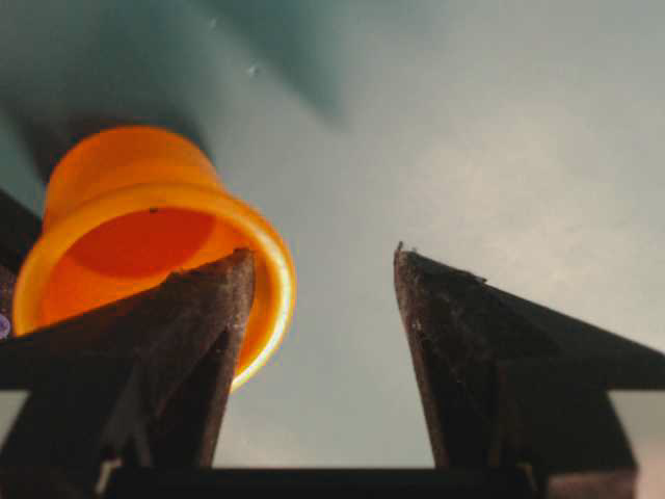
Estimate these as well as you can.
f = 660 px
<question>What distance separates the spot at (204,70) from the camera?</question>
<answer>17.9 centimetres</answer>
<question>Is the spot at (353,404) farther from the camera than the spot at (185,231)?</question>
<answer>yes</answer>
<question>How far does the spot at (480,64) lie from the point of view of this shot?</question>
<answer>18.3 centimetres</answer>
